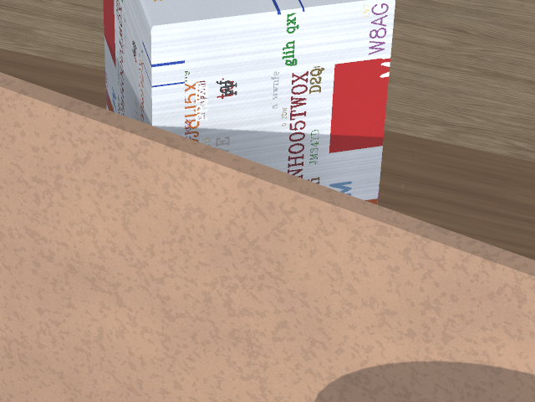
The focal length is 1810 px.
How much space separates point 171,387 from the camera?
0.57m

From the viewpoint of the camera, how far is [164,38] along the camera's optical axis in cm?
50.2

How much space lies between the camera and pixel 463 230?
2.470 ft

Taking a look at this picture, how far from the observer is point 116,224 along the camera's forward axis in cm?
54.1

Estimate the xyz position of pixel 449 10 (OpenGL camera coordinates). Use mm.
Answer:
(227, 237, -2260)

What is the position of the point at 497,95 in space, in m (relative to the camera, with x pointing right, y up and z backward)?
(0.270, 0.124, -2.122)

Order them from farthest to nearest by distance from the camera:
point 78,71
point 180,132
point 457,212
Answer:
1. point 78,71
2. point 457,212
3. point 180,132

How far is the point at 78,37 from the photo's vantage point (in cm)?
219.0

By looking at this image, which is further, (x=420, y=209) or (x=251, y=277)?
(x=420, y=209)

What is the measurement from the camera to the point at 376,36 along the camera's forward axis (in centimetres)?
52.0

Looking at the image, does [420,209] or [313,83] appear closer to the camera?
[313,83]

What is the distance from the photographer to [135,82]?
54.0cm

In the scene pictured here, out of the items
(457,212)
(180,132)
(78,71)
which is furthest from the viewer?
(78,71)

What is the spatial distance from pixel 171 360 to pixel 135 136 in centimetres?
8.4

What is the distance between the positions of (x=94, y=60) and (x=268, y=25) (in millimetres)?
1661

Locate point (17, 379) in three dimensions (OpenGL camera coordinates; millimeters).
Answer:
(-84, -60, -609)

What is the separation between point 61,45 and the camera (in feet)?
7.13

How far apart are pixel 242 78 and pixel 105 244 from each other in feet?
0.23

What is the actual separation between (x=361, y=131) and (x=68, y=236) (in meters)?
0.10

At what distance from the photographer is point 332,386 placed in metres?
0.54

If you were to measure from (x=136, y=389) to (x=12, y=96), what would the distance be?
0.11 metres

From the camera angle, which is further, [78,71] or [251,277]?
[78,71]

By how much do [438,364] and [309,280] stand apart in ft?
0.14
